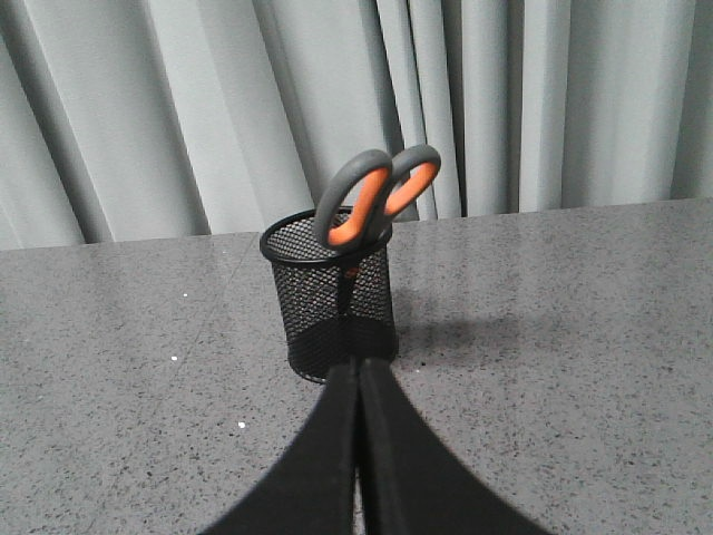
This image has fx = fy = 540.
Q1. how far away is the scissors near column 372, row 200 from the camera in this shot
[millimeters] Leave out the unit.
A1. 296

Q2. If I drew a straight line from the bucket near column 335, row 302 to the scissors near column 372, row 200, how long would it be in millimeters? Leave out the unit.
A2. 78

Q3. checking depth order, the point at column 16, row 321 or the point at column 630, row 376 nearer the camera?
A3. point at column 630, row 376

Q4. Length of the straight line joining the point at column 162, row 314 and the point at column 70, row 488 in millimeters? Leave out the unit.
A4. 185

Q5. Work out how far the bucket near column 335, row 302 is from the camera's viewpoint. [millimeters] Leave out the unit.
A5. 341

Q6. whats closer to the camera the point at column 654, row 425 or the point at column 162, row 314
A6. point at column 654, row 425

Q7. distance camera the point at column 480, row 440
[millimeters] Leave out the unit.
A7. 312

Q8. how far away is the point at column 148, row 443 from the camera in this shot
[millimeters] Leave out the unit.
A8. 339

